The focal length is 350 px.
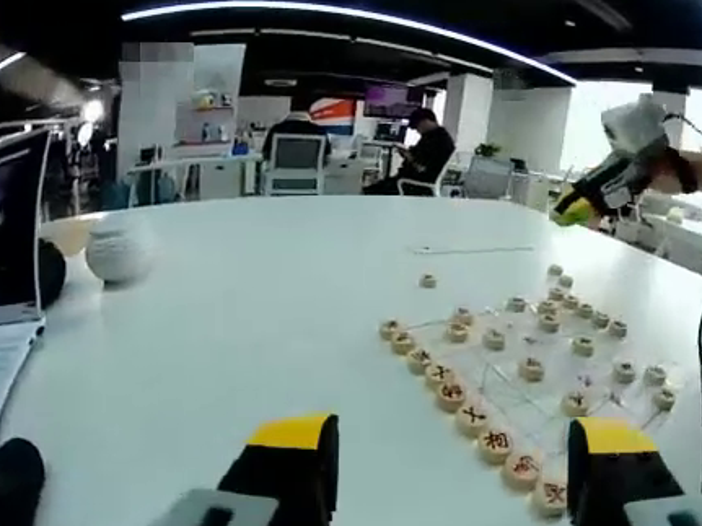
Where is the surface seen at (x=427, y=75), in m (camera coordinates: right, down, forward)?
(1.314, -3.722, 5.980)

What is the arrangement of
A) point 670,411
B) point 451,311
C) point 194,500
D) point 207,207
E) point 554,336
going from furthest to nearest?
point 207,207
point 451,311
point 554,336
point 670,411
point 194,500

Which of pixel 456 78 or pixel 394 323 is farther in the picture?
pixel 456 78

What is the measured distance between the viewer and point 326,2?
314.5 centimetres

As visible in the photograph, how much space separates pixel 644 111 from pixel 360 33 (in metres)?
5.192

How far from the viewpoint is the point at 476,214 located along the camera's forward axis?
98.1 cm

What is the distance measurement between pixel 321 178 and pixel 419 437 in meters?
2.723

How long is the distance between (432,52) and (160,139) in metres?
4.189

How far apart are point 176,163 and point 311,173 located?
145.6cm

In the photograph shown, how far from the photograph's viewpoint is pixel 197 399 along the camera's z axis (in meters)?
0.259

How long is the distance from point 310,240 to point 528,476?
22.40 inches

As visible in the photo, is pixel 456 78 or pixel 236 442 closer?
pixel 236 442

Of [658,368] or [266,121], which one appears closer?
[658,368]

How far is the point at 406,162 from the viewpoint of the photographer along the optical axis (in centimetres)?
257.6

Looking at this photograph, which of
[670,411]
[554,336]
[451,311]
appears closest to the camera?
[670,411]

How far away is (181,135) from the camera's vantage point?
11.031 feet

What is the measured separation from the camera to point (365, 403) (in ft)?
0.870

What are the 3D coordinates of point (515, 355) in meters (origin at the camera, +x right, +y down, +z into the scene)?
(0.167, 0.099, 0.319)

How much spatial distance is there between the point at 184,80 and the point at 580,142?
562.8cm

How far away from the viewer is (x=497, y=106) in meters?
5.674

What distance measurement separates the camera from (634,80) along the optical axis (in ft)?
10.041

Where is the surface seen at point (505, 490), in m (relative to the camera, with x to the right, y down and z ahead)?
(0.090, 0.152, 0.172)

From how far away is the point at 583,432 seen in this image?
80 mm
